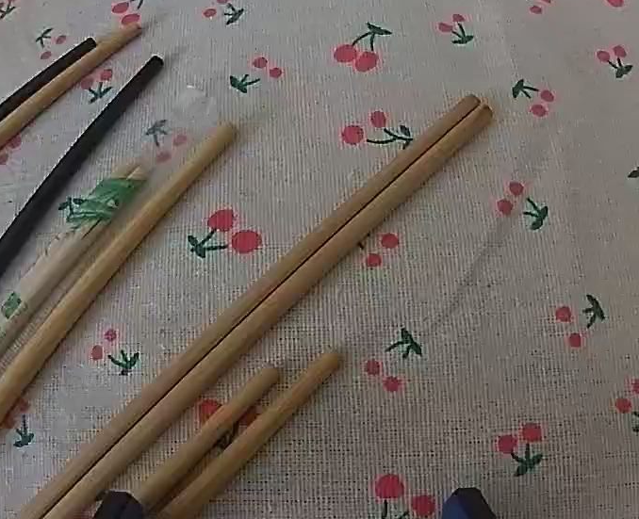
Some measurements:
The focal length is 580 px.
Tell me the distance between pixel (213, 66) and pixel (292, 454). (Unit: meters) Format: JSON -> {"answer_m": 0.105}
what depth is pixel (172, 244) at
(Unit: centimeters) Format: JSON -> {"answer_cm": 13.8}
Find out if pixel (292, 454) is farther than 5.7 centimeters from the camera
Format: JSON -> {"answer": true}
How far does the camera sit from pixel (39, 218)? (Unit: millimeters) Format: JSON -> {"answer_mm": 144}
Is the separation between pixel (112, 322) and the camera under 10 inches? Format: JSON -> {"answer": true}
